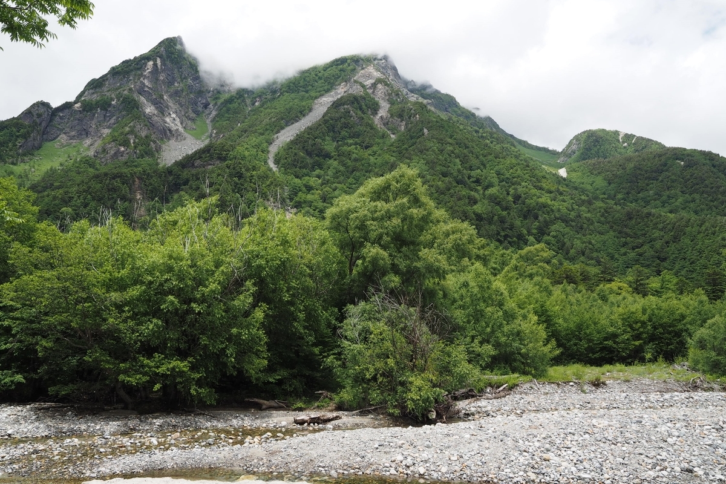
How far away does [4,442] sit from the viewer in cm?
1694

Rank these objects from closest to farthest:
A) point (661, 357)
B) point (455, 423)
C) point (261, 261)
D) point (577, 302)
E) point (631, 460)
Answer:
1. point (631, 460)
2. point (455, 423)
3. point (261, 261)
4. point (661, 357)
5. point (577, 302)

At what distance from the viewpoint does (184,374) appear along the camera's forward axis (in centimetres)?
2119

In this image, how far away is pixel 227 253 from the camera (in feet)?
85.4

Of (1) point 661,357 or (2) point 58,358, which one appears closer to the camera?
(2) point 58,358

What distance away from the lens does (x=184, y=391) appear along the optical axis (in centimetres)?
2188

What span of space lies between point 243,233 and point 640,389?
32.3 meters

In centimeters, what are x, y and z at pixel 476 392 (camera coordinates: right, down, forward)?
(736, 976, 2752)

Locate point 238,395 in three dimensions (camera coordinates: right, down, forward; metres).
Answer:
(-7.97, 9.83, 27.19)

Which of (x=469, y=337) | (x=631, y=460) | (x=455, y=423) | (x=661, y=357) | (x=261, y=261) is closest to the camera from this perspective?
(x=631, y=460)

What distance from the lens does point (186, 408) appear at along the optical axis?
23328 mm

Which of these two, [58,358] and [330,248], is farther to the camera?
[330,248]

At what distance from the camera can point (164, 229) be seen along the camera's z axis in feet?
126

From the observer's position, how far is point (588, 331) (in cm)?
5406

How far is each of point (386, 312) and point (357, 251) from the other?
379 inches

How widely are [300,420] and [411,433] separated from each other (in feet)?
20.5

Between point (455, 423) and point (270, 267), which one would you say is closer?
point (455, 423)

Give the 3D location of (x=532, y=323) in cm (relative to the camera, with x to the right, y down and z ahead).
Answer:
(1499, 727, 3759)

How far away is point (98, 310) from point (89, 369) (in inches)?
234

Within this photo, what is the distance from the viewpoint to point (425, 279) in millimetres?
31625

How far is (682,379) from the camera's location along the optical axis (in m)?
36.2

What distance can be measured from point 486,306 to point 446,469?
2367 centimetres

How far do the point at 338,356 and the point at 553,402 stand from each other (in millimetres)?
13724
